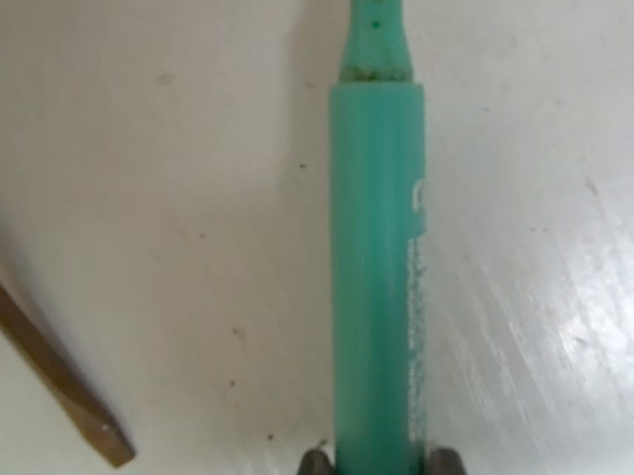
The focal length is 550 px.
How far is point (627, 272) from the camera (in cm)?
9.9
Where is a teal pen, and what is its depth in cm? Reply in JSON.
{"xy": [375, 98], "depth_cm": 7.4}
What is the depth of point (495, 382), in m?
0.10
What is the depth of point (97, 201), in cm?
10.5
